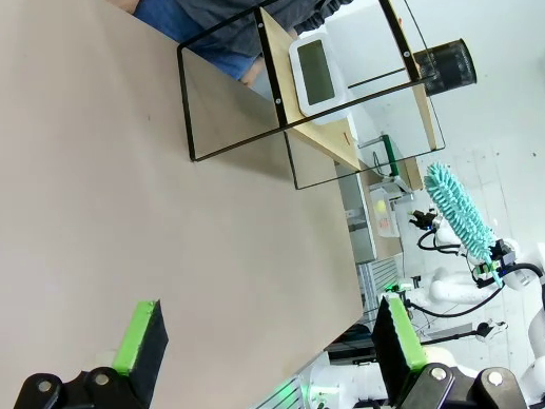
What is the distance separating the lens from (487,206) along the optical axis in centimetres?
323.1

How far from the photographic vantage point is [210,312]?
20.10 inches

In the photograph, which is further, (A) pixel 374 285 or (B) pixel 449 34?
(B) pixel 449 34

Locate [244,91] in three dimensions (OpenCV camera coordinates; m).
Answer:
(-0.058, -0.238, 0.777)

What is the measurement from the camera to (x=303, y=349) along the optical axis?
0.741 m

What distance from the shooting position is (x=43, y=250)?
12.14 inches

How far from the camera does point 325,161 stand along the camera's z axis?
117.0 centimetres

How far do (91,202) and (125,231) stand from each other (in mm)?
55

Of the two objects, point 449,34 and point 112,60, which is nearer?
point 112,60

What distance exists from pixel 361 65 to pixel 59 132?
8.791 ft

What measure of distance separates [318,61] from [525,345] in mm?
3646

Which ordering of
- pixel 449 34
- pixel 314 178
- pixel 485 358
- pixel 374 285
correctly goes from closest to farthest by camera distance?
pixel 314 178, pixel 374 285, pixel 449 34, pixel 485 358

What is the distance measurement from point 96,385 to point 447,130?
152.64 inches

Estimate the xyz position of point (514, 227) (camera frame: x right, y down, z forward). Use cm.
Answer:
(227.1, 21.9, 307.4)

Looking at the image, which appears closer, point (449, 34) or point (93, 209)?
point (93, 209)

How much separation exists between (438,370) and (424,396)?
0.012 m

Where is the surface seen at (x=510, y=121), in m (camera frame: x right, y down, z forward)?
(2.291, -0.772, 3.106)

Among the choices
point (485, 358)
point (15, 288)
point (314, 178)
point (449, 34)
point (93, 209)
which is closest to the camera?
point (15, 288)

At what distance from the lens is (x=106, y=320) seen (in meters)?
0.353

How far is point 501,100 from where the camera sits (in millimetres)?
3147

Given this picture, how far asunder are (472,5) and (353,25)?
2.896ft

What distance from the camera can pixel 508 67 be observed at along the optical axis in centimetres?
293.0

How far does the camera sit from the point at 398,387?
4.12 inches
